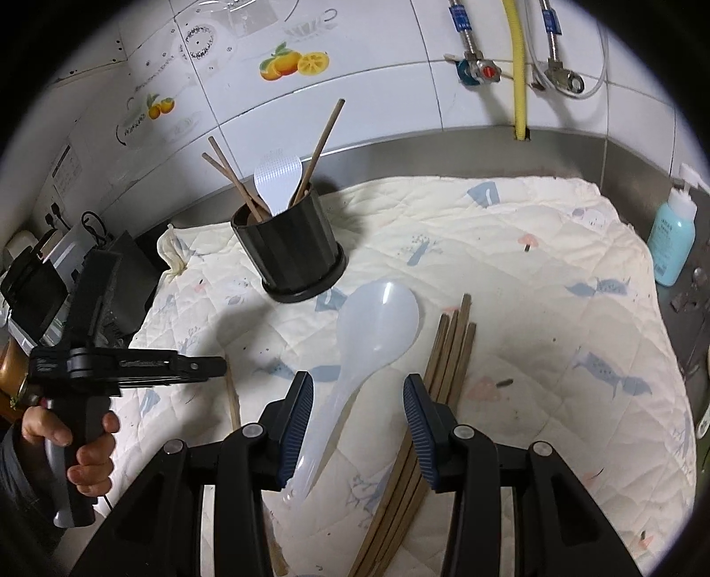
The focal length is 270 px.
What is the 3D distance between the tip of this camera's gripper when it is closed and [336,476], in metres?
0.10

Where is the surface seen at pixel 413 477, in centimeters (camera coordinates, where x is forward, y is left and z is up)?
(15.5, -3.8, -11.5)

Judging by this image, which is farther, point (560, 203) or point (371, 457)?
point (560, 203)

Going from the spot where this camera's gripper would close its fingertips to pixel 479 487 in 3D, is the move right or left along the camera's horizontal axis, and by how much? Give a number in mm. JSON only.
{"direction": "right", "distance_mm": 30}

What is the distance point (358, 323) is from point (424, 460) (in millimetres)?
196

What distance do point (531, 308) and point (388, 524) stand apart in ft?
0.72

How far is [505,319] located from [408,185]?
23.7 cm

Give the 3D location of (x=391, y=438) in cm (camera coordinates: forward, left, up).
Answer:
(18.4, -2.5, -9.8)

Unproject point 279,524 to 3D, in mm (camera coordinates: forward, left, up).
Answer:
(152, 59, -167)

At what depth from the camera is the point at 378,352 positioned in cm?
23.9

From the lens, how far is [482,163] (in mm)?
331

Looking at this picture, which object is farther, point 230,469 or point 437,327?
point 437,327

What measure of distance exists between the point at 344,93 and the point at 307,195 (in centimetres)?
19.2

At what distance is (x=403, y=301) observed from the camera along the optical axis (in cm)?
27.2

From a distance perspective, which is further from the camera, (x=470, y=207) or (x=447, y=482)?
(x=470, y=207)

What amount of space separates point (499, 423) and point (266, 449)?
165mm

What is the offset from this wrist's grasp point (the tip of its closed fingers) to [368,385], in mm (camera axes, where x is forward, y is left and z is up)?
(90, -8, -30)

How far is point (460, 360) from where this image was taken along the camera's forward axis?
20.5cm

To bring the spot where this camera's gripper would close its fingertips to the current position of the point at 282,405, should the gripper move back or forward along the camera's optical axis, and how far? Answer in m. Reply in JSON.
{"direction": "back", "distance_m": 0.037}

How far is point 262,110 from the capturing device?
311 millimetres

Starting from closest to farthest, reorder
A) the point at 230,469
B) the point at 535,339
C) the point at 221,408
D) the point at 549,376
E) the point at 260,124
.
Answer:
the point at 230,469, the point at 549,376, the point at 535,339, the point at 221,408, the point at 260,124

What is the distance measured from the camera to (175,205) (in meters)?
0.43

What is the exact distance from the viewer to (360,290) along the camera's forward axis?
11.75 inches

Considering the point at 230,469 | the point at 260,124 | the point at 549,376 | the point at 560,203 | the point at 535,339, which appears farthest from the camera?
the point at 260,124

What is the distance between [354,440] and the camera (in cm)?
19.0

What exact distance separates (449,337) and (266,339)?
18.9 centimetres

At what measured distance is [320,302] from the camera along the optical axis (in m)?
0.30
